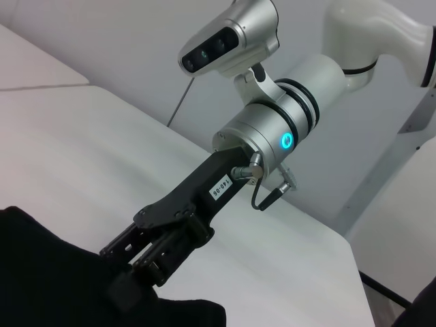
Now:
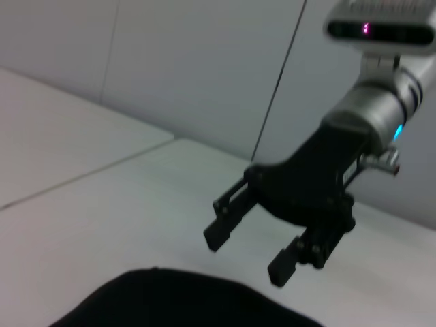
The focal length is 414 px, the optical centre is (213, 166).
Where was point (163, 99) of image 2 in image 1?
[83, 39]
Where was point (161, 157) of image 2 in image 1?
[67, 98]
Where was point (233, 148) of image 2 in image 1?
[150, 109]
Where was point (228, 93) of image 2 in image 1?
[156, 49]
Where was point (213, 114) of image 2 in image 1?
[136, 68]
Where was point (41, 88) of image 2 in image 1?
out of view
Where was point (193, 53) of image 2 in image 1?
out of view
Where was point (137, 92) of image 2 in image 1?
[55, 24]
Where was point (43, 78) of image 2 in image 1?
out of view
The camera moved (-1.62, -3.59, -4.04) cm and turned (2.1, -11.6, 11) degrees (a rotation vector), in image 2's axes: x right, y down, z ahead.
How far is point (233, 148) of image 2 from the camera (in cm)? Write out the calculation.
In image 1: (150, 109)
Lens distortion: small
With the camera's turn undone = (150, 109) rotated by (-2.1, 11.6, -11) degrees = (226, 130)
Parallax in y = 130 - 148 = -18 px
Pixels from centre = 130 - 166 = -36 px
Depth = (focal length * move down - pixels from centre * move ahead) / parallax = (414 * (-3.59) - (-36) * (-4.04)) / (-18) = (-1486.26 - 145.44) / (-18) = -1631.7 / (-18) = 90.7 cm
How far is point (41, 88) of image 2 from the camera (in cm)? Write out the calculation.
In image 1: out of view, so can't triangulate
Depth by eye ≈ 101.5 cm
